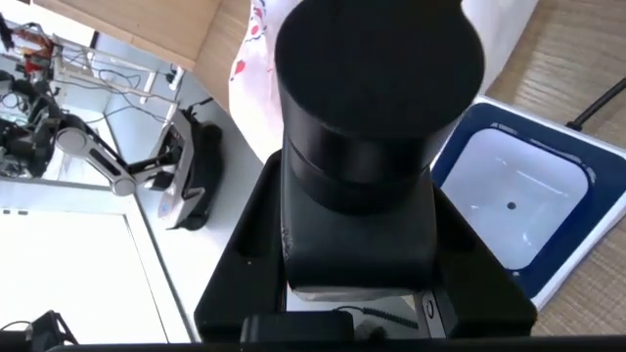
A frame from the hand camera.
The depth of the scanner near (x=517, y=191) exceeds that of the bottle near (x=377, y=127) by 121 mm.
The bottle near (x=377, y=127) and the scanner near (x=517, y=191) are 158 mm apart.
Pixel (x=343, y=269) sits 77 mm from the camera.
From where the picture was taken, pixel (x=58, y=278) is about 1773 mm away.
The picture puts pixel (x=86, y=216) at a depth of 2204 mm.
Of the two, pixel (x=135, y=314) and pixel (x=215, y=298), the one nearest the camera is pixel (x=215, y=298).
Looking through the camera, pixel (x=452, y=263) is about 79 mm away.
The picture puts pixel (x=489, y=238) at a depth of 176 mm.
